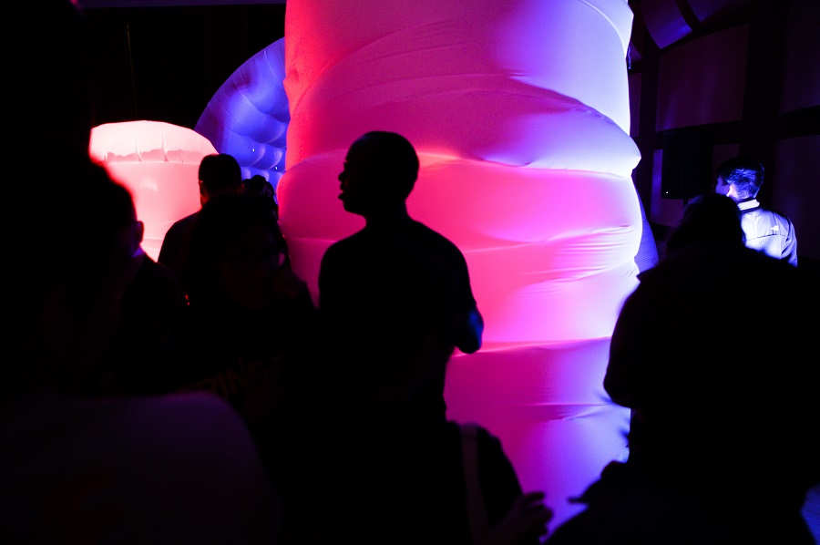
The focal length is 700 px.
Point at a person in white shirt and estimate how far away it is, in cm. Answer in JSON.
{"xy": [754, 213], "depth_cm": 373.7}
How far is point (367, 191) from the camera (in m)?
2.293
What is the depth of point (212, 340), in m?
2.020
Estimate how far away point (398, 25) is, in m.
2.850
